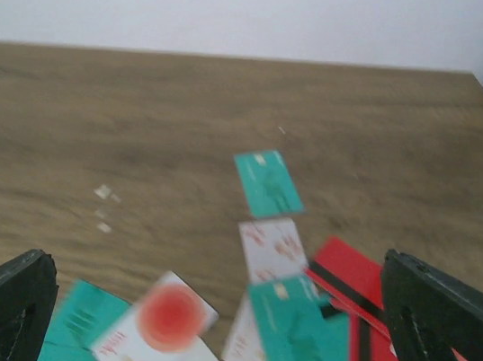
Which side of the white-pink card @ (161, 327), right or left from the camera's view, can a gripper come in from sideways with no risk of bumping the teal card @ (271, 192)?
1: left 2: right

1

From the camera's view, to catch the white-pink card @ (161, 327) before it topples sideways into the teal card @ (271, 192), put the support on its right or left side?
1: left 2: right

2

